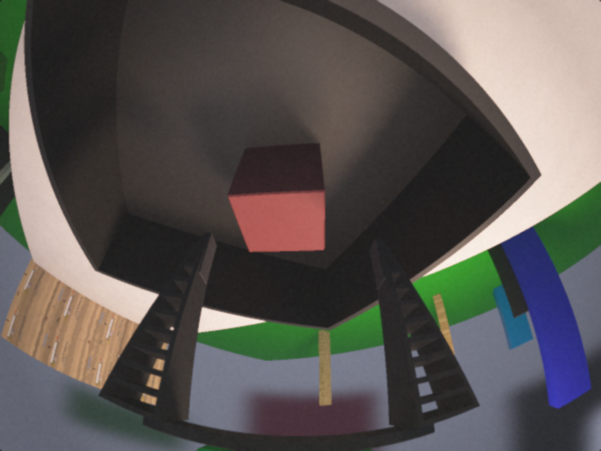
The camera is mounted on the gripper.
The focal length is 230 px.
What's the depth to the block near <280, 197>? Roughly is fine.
13 centimetres.

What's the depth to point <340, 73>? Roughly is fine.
12 centimetres.

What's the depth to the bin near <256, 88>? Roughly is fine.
13 centimetres.

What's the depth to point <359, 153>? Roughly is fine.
16 centimetres.

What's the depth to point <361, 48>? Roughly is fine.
11 centimetres.

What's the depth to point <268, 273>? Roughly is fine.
25 centimetres.

